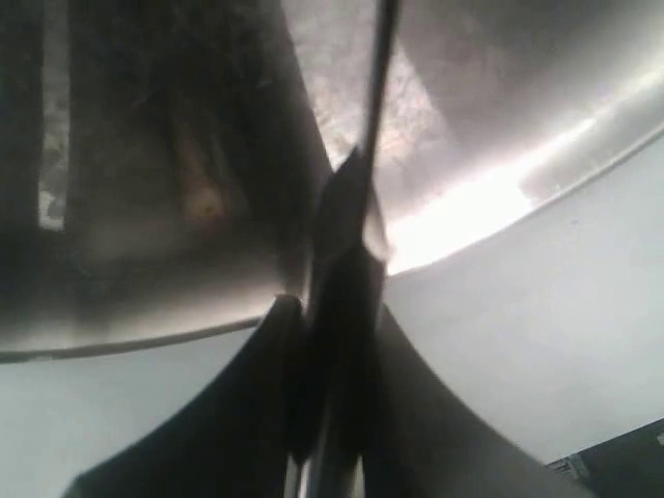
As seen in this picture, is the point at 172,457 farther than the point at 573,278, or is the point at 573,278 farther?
the point at 573,278

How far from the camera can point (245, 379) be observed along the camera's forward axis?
79mm

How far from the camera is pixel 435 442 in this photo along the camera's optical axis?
64mm

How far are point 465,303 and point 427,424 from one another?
100 millimetres

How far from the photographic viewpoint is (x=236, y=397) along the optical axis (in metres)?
0.074

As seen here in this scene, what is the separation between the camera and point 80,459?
0.152 metres

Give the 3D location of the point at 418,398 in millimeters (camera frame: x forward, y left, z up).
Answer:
(74, -13, -25)

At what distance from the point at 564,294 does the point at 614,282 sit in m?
0.021

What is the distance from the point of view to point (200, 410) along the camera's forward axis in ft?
0.230

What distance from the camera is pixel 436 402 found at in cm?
7.3

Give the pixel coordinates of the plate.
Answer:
(467, 93)

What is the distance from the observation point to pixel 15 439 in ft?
0.453

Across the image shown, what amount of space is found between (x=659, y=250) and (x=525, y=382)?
0.077 metres

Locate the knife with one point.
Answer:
(343, 270)

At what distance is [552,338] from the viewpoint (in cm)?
19.8

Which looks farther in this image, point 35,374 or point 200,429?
point 35,374

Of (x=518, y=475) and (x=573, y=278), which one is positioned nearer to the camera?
(x=518, y=475)

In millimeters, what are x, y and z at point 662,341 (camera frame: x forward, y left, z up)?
(233, -150, -52)
